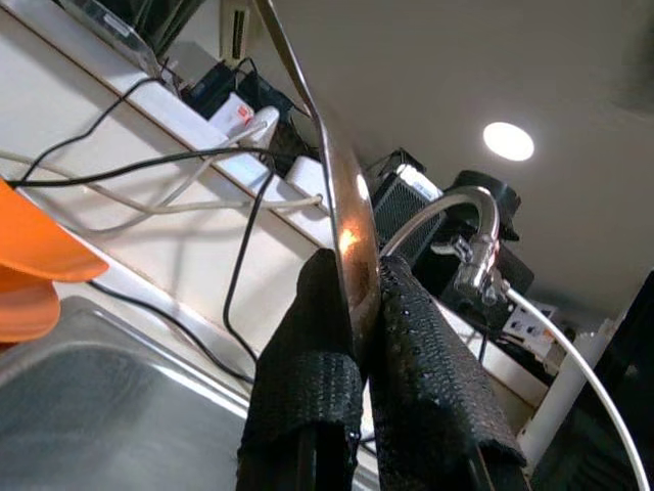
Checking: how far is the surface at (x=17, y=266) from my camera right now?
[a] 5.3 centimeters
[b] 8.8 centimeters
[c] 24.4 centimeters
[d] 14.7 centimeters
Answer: [c] 24.4 centimeters
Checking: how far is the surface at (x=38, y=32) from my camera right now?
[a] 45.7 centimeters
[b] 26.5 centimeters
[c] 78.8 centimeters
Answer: [a] 45.7 centimeters
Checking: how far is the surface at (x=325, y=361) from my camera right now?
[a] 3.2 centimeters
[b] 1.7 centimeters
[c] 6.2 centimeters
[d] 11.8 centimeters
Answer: [c] 6.2 centimeters
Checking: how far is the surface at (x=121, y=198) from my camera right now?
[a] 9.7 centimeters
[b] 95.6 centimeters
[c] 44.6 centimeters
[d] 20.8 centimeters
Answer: [c] 44.6 centimeters
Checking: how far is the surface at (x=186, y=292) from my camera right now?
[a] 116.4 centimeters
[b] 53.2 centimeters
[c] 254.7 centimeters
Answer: [b] 53.2 centimeters
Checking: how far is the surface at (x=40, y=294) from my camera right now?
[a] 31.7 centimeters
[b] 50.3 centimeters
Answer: [a] 31.7 centimeters
